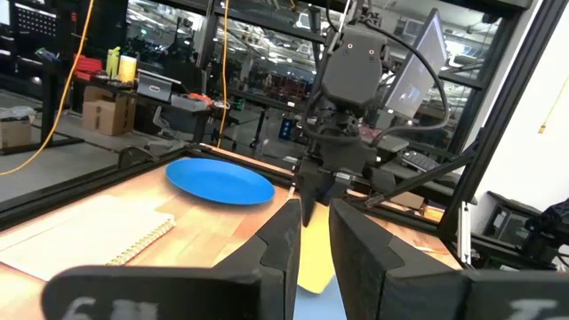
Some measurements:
How much distance separates the camera from the surface at (67, 32)?
(a) 2.0 meters
(b) 1.1 meters

a

is the surface at (423, 142) behind the surface at (548, 109) depth-wise
(a) No
(b) Yes

b

The surface at (482, 103) or the surface at (404, 171), which one's closer?
(a) the surface at (482, 103)
(b) the surface at (404, 171)

b

Where along the depth axis is the surface at (233, 71), counting from the camera?
(a) 2.3 meters
(b) 7.2 meters
(c) 3.4 meters
(d) 5.0 meters

c

How far does the surface at (548, 109) sit from the surface at (233, 71)?
(a) 3.1 meters
(b) 4.9 meters

a

What distance is the surface at (378, 44) from the camera at?
(a) 0.2 meters
(b) 0.3 meters

b

How far apart, point to point, are the surface at (67, 32) and the surface at (482, 103)?
(a) 4.0 meters
(b) 7.0 meters

a

